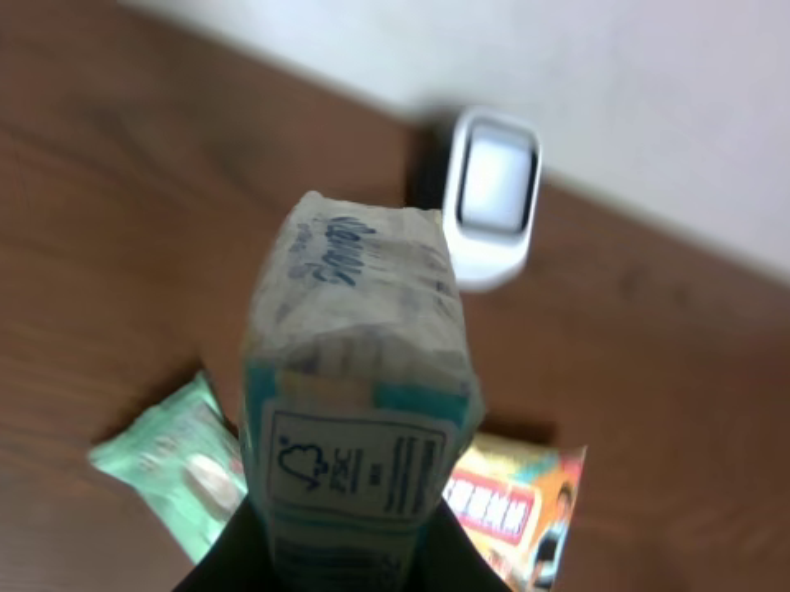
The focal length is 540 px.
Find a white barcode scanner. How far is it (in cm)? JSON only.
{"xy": [476, 180], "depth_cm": 40.7}
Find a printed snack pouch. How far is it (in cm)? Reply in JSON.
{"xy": [362, 397], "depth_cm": 5.9}
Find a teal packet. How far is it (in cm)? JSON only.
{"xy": [171, 457], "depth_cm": 31.8}
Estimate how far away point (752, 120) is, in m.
0.438
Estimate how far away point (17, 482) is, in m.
0.309
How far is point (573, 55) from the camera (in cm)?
39.7
